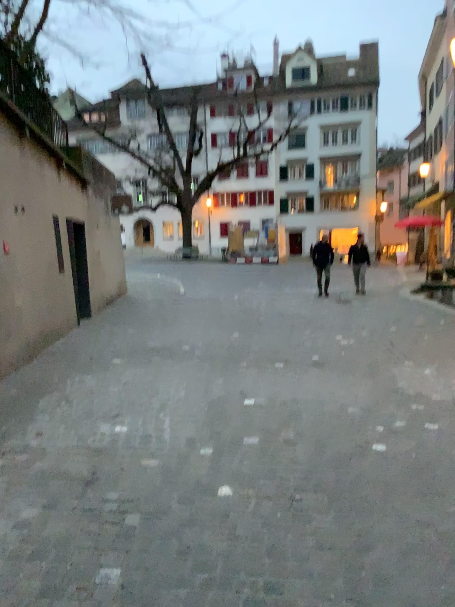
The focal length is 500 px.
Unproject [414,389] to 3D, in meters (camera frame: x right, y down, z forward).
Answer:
(1.70, 0.83, 4.54)

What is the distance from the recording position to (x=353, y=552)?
7.29ft

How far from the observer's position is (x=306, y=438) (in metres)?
3.50

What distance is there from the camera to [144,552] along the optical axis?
2.22m

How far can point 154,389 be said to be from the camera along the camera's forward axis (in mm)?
4664

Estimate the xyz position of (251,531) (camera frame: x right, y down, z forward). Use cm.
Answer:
(12, 111, 239)

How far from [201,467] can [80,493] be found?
28.3 inches

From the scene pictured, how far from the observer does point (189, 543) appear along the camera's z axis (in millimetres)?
2297

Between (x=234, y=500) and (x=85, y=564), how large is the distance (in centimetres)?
83

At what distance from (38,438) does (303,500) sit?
191cm

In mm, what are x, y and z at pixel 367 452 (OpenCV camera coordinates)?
(907, 1005, 3244)

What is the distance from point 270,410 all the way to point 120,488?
161 centimetres

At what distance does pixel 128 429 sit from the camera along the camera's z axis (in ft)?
12.0

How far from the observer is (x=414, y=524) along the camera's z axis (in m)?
2.43

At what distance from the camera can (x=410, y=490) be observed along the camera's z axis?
9.03 feet

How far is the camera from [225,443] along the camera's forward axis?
342 cm
